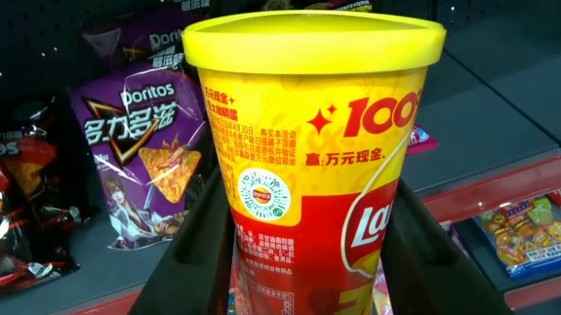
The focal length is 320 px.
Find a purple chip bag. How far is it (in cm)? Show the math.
Pixel: (139, 110)
Opposite edges: (97, 166), (198, 139)
Span in pixels = sqrt((198 - 97)^2 + (166 - 139)^2) = 105 px
Physical span ≈ 13.0 cm
Depth = focal length * physical span / span in pixels = 320 * 13.0 / 105 = 39.6 cm
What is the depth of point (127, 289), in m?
0.411
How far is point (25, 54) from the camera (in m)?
0.477
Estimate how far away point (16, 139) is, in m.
0.487
